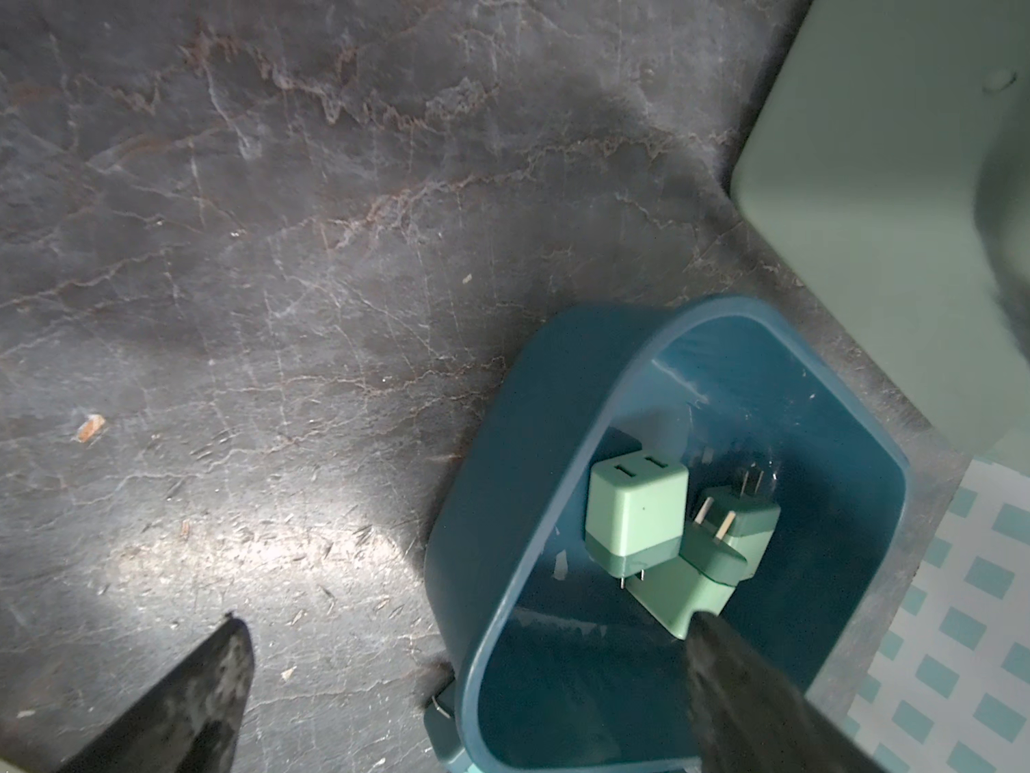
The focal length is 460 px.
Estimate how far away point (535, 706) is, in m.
0.183
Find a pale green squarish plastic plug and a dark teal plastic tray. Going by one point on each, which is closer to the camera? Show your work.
Pale green squarish plastic plug: pixel (636, 483), depth ≈ 19.9 cm
Dark teal plastic tray: pixel (704, 380), depth ≈ 22.4 cm
Compare the depths: 19.9 < 22.4
Answer: pale green squarish plastic plug
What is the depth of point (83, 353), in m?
0.121
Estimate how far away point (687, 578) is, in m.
0.230
